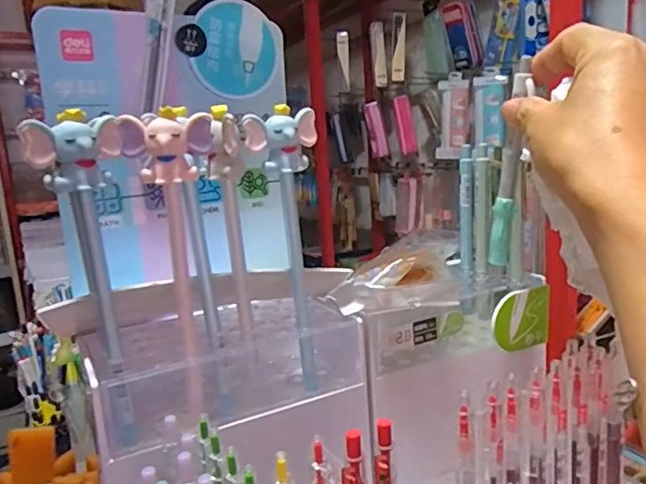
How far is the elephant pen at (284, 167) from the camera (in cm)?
29.6
